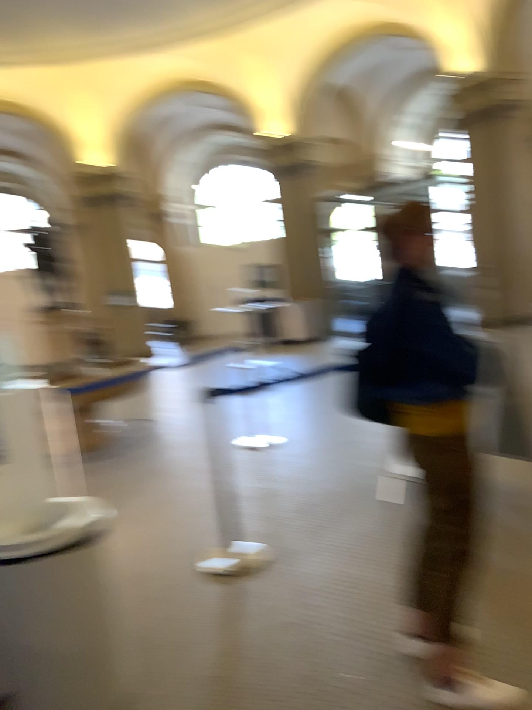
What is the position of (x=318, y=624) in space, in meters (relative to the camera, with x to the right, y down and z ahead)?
(0.22, 1.14, 2.50)

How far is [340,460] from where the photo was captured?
4711 millimetres

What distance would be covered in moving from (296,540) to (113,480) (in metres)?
2.04

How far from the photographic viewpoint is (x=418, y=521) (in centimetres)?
213

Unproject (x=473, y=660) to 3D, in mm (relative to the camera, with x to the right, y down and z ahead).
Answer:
(776, 1152, 2227)

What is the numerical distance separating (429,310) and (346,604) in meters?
1.47

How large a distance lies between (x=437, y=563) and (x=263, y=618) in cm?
99

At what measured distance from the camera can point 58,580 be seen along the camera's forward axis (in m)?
2.04

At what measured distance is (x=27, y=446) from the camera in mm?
2531

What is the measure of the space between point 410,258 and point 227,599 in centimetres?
184

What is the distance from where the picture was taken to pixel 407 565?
2.25 meters

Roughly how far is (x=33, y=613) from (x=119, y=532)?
176 centimetres

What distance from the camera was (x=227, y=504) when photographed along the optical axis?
4.04m

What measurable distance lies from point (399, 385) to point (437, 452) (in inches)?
9.6

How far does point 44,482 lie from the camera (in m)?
2.56

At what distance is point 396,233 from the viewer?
1.89 m

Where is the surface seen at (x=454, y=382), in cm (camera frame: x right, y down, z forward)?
(59, 9, 188)

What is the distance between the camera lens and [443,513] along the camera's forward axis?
192 centimetres
